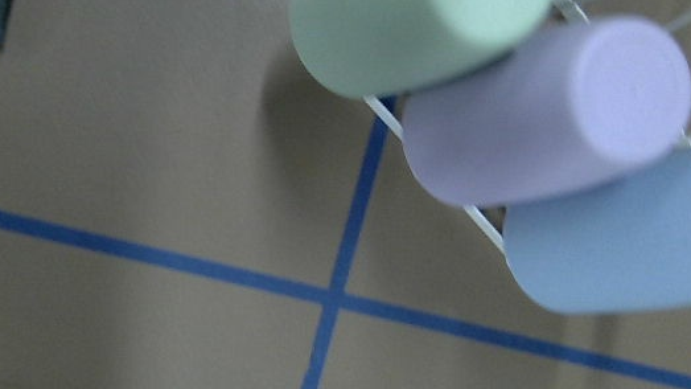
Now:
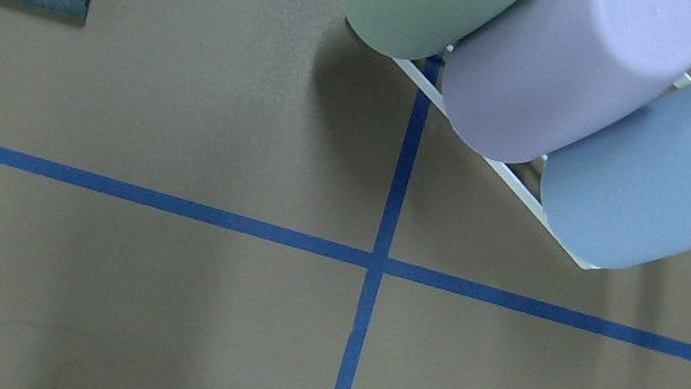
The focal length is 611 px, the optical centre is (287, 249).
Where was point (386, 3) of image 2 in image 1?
[340, 50]
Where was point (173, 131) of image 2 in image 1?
[109, 166]
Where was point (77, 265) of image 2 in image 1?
[10, 316]
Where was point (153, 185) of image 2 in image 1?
[90, 226]
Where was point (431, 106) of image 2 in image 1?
[388, 131]
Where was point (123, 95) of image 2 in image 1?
[50, 127]
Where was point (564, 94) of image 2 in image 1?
[532, 169]
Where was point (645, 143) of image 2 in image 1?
[614, 215]
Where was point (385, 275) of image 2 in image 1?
[341, 310]
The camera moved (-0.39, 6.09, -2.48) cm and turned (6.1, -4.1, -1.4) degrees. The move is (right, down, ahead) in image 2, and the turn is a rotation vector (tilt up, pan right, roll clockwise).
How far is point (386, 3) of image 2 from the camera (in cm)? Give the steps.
Same point in image 1: (340, 50)
Lens distortion: small
Without the rotation = (340, 50) rotated by (-6.1, 4.1, 1.4) degrees = (386, 120)
Disparity in y = 120 - 3 = 117 px
Pixels from centre = 120 - 249 = -129 px
Depth = (focal length · move down - pixels from centre · move ahead) / disparity = (611 · 6.09 - (-129) · (-2.48)) / 117 = (3720.99 - 319.92) / 117 = 3401.07 / 117 = 29.1 cm
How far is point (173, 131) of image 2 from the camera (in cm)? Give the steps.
Same point in image 1: (109, 166)
Lens distortion: small
Without the rotation = (109, 166) rotated by (-6.1, 4.1, 1.4) degrees = (158, 229)
Disparity in y = 229 - 131 = 98 px
Pixels from centre = 229 - 249 = -20 px
Depth = (focal length · move down - pixels from centre · move ahead) / disparity = (611 · 6.09 - (-20) · (-2.48)) / 98 = (3720.99 - 49.6) / 98 = 3671.39 / 98 = 37.5 cm
